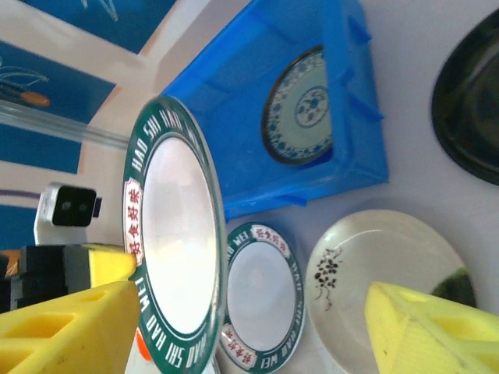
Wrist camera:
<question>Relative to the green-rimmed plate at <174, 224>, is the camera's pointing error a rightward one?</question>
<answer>yes</answer>
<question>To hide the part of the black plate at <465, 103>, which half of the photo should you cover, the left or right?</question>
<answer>right</answer>
